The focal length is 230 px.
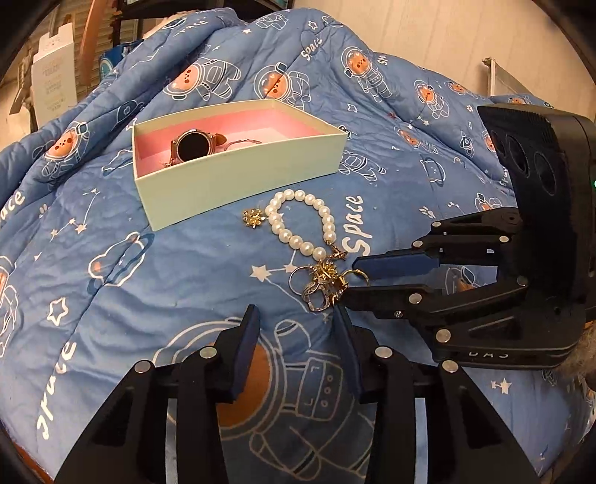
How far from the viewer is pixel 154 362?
88 millimetres

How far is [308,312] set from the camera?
0.13m

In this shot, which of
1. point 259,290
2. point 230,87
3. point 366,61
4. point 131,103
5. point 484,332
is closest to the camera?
point 484,332

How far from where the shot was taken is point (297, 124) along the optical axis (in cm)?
25.8

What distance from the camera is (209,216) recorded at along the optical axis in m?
0.17

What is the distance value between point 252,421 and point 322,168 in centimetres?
21.9

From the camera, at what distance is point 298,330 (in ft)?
0.38

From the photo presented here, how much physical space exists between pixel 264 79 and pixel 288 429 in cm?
40.9

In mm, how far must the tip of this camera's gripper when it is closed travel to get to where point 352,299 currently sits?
34

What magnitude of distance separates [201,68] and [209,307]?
324mm

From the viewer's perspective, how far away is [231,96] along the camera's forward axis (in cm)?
27.6

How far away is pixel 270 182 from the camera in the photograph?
0.638ft

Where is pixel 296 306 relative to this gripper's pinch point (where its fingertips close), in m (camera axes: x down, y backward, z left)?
(-0.003, 0.003, 0.000)

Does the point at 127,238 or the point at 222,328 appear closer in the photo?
the point at 222,328

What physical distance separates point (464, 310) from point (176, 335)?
0.464ft

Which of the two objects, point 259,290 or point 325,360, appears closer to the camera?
point 325,360

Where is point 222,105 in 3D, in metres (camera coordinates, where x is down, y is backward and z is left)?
(-0.186, -0.239, 0.097)

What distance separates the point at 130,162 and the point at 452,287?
14.30 inches

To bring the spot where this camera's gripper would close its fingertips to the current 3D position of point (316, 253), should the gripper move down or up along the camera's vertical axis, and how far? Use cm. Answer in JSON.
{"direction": "up", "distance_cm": 3.3}

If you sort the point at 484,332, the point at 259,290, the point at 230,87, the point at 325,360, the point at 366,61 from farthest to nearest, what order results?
the point at 366,61
the point at 230,87
the point at 259,290
the point at 325,360
the point at 484,332

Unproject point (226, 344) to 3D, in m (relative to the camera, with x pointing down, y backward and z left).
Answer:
(0.038, -0.083, 0.029)

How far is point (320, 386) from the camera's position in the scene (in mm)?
97

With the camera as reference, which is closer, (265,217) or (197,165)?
(197,165)

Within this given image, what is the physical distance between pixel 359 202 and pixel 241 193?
109mm

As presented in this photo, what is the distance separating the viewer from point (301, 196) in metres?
0.19

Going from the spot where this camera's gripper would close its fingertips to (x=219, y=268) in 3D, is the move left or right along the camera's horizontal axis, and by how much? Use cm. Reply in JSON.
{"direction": "left", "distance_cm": 4.9}

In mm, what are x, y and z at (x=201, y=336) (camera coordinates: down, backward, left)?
(44, -104, 49)
